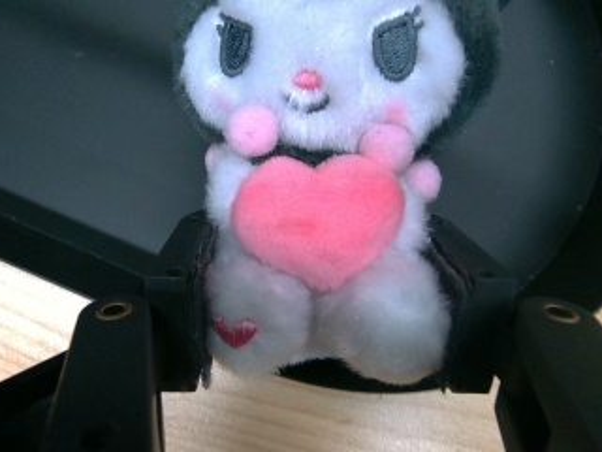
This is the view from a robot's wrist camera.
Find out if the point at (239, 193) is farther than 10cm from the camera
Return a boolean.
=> false
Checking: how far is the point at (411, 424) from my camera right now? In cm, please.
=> 13.2cm
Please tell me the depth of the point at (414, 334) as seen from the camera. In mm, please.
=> 67mm
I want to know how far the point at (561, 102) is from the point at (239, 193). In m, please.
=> 0.114m
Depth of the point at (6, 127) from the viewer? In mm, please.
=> 124mm
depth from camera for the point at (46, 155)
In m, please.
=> 0.124m
